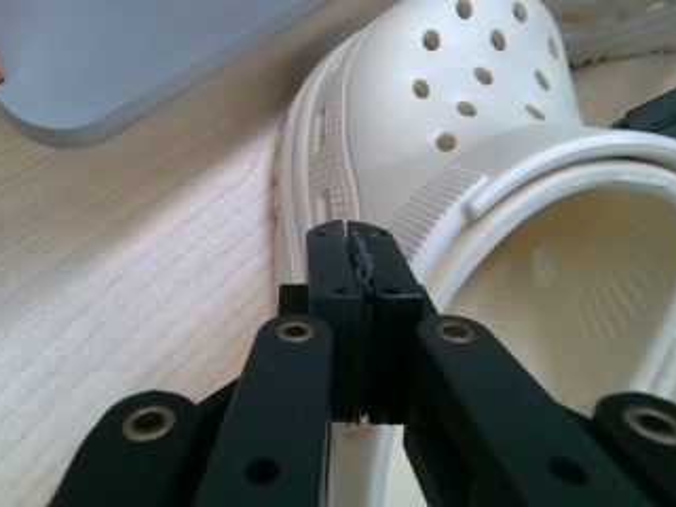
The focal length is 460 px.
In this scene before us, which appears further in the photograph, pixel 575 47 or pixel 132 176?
pixel 575 47

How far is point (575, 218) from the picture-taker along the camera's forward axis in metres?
0.162

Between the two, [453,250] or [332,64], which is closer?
[453,250]

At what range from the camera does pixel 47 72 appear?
0.161 meters

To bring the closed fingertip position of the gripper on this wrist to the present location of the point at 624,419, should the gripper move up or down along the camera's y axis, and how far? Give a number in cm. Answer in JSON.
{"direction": "down", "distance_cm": 1.9}

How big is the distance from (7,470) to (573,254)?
19.6cm

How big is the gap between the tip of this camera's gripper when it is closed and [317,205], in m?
0.045

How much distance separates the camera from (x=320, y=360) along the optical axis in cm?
6.8

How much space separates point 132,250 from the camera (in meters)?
0.160

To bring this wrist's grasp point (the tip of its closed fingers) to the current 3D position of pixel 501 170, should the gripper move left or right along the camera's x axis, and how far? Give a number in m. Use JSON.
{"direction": "right", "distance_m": 0.034}

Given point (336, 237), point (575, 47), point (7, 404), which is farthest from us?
point (575, 47)

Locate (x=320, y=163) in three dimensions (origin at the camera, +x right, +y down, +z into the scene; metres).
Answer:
(-0.006, -0.031, 0.158)

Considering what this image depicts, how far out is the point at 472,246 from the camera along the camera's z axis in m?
0.101

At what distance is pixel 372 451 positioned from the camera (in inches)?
3.81

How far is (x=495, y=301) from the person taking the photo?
18.9 centimetres

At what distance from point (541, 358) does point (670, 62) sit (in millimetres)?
269

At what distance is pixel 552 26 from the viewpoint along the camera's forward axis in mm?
184

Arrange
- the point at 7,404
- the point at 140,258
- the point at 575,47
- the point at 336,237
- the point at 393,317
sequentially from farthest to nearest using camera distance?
the point at 575,47 > the point at 140,258 > the point at 7,404 > the point at 336,237 > the point at 393,317

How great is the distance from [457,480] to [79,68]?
0.185m

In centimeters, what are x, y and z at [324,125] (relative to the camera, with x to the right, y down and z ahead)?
(-0.5, -4.6, 16.4)

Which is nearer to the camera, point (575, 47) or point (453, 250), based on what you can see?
point (453, 250)

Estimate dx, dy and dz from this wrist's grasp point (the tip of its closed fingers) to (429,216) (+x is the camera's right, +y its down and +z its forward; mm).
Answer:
(20, -10, -8)

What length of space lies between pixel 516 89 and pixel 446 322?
110 mm

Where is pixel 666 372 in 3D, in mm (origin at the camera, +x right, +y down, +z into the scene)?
(103, 38, 152)

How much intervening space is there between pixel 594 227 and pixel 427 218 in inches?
3.28

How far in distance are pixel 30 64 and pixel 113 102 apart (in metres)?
0.033

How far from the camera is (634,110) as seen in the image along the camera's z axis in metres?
0.171
